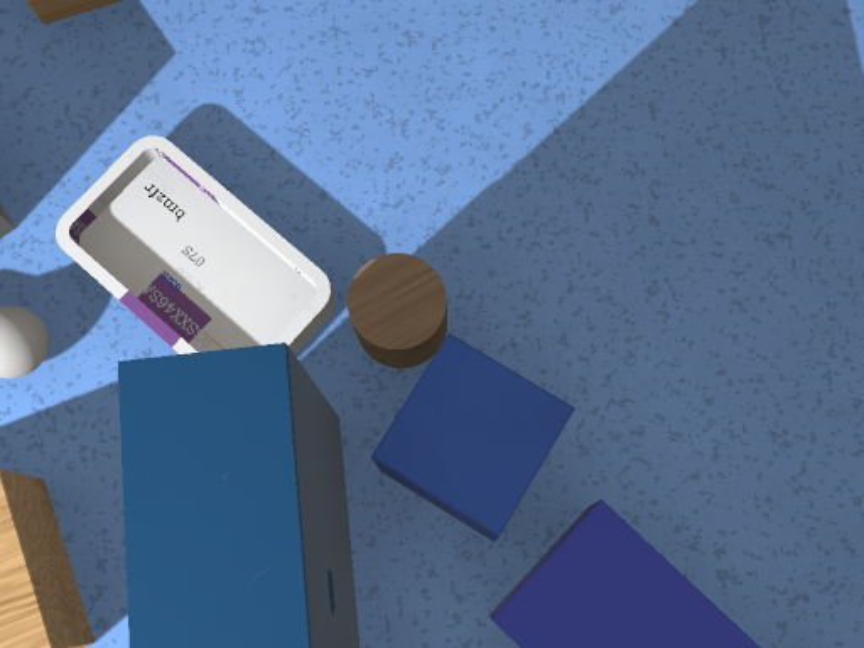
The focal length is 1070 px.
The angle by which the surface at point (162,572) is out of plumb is 90 degrees.
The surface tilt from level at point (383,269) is 0 degrees.
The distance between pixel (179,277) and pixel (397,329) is 4 in.
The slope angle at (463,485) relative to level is 0 degrees.
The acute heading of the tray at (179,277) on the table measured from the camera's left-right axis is 41 degrees.
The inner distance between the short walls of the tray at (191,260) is 4 in.
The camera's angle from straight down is 14 degrees.
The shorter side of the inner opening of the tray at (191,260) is 2 in.
